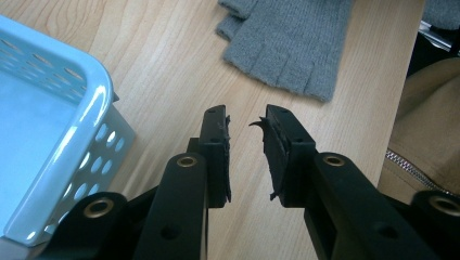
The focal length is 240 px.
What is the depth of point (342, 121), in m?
0.187
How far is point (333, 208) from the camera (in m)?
0.061
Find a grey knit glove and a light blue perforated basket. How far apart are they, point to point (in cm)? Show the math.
Grey knit glove: at (284, 48), depth ≈ 19.7 cm
Light blue perforated basket: at (67, 133), depth ≈ 8.1 cm
Difference across the image ≈ 12.4 cm
Depth difference = 19.7 - 8.1 = 11.6 cm
Total distance = √(difference across the image² + depth difference²) = √(12.4² + 11.6²) = 17.0 cm
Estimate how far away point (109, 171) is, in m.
0.144
